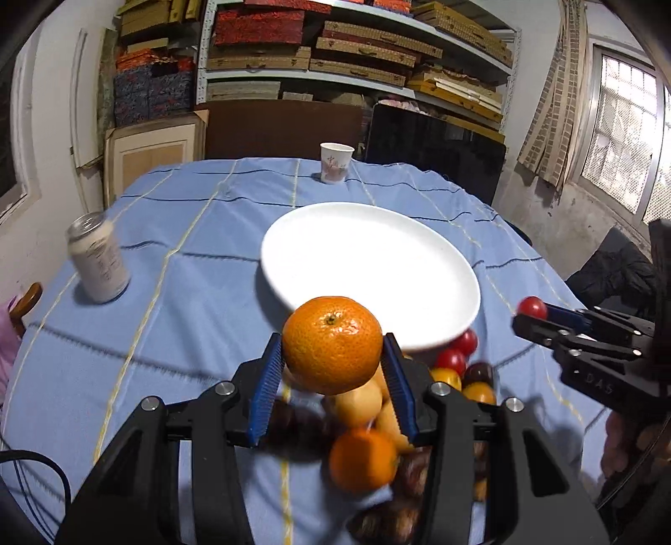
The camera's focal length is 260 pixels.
[request] What depth would a depth sensor at the camera report for the spot at (404,223)?
[reply] 0.375 m.
[request] From where this photo was taken, how far away is the spot at (345,84)?
[reply] 1.143 m.
[request] how far between the spot at (505,211) and the spot at (350,55)
[reply] 1.436 m.
[request] Does the spot at (505,211) appear closer to the camera than the spot at (351,443) in this picture? Answer yes or no.
[reply] No.
